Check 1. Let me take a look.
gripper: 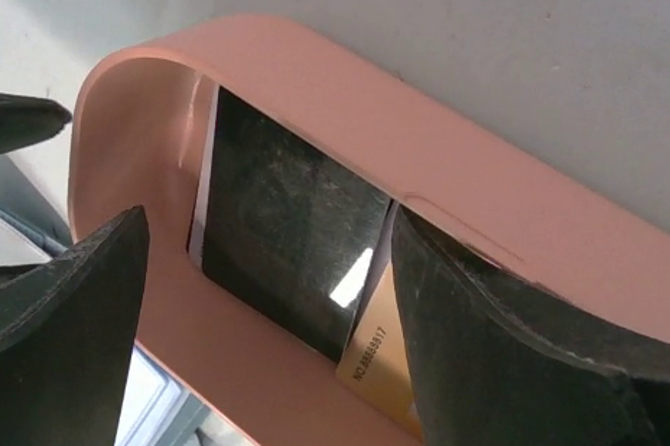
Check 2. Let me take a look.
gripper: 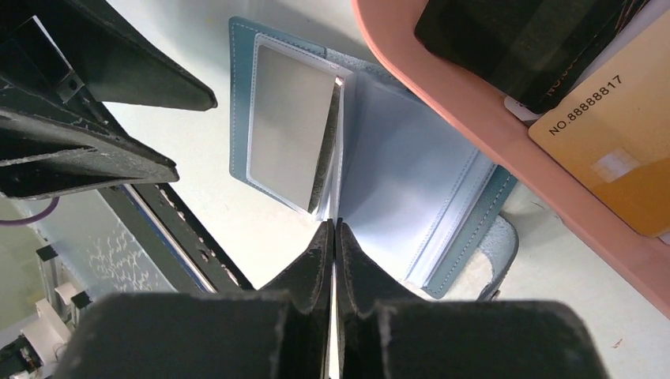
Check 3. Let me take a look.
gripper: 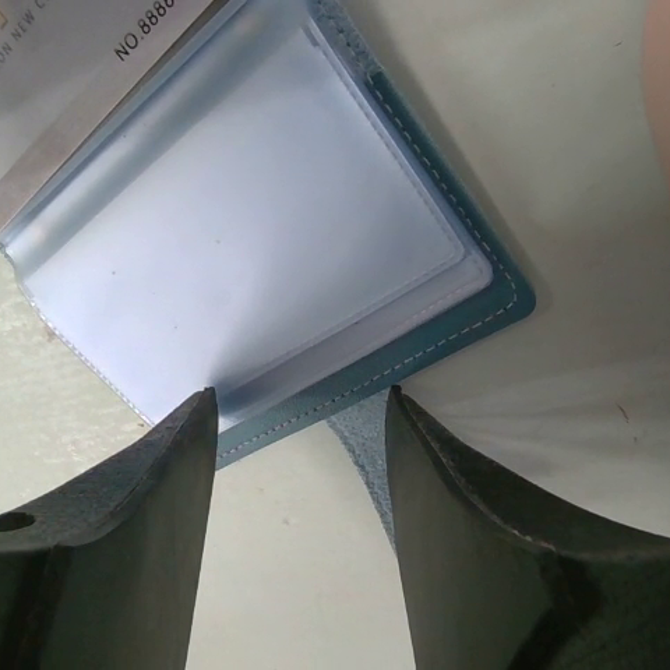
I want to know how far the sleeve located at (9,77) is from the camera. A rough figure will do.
0.12 m
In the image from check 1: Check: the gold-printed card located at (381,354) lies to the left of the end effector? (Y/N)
N
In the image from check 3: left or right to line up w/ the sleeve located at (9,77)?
Left
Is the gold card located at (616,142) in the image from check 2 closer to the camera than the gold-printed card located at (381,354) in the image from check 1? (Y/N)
Y
